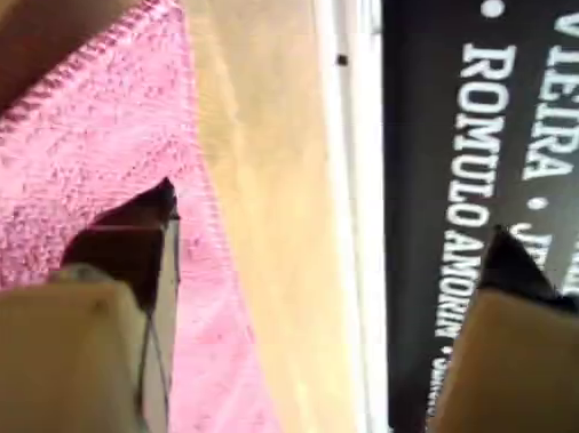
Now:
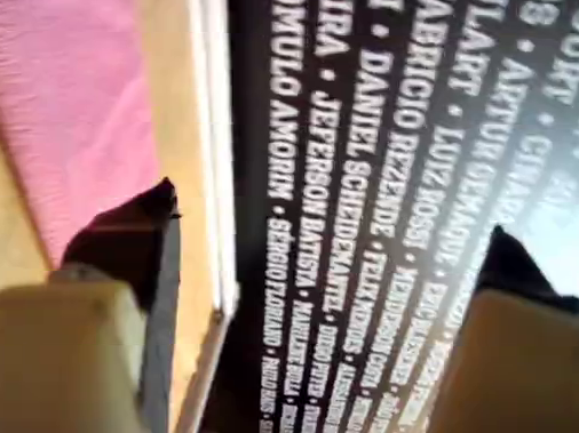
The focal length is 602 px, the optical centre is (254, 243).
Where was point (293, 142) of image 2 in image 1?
[473, 279]
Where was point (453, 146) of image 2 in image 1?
out of view
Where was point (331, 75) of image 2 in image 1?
[540, 204]
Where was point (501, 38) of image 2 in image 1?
out of view
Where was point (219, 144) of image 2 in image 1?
[370, 305]
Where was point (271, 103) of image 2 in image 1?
[443, 234]
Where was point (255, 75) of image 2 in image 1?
[420, 201]
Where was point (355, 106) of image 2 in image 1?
[576, 242]
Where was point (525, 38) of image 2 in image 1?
out of view
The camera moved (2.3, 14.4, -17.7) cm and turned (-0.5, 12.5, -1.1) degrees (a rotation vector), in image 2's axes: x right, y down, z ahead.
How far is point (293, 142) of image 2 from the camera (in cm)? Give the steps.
Match in image 1: (473, 279)
Lens distortion: small
With the camera's turn undone = (473, 279) rotated by (0.5, -12.5, 1.1) degrees = (332, 275)
Parallax in y = 275 - 142 = 133 px
Pixels from centre = 275 - 243 = 32 px
Depth = (focal length * move down - pixels from centre * move ahead) / parallax = (602 * 14.4 - 32 * (-17.7)) / 133 = (8668.8 - (-566.4)) / 133 = 9235.2 / 133 = 69.4 cm
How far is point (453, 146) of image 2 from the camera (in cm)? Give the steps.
Match in image 1: out of view, so can't triangulate
Depth by eye ~ 64.4 cm
